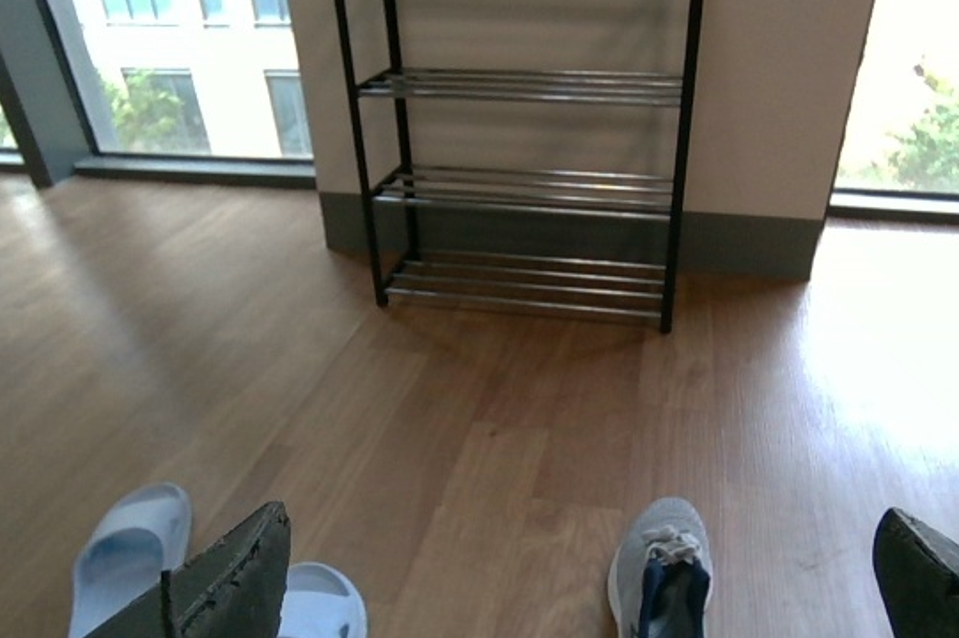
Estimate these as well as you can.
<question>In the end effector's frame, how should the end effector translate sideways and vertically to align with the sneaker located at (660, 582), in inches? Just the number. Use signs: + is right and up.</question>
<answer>[3.5, -12.7]</answer>
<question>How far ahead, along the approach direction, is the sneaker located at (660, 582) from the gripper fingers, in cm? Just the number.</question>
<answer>29.2</answer>
